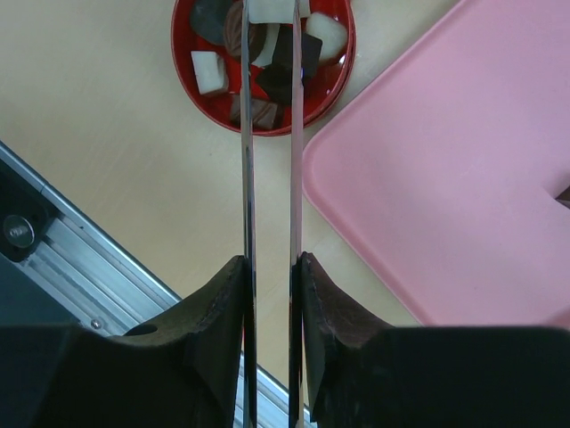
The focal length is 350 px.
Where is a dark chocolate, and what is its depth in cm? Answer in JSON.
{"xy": [208, 13], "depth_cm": 21.7}
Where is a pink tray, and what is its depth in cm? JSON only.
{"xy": [438, 173], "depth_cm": 24.2}
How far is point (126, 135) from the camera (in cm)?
27.8
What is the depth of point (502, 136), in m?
0.230
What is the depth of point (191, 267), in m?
0.298
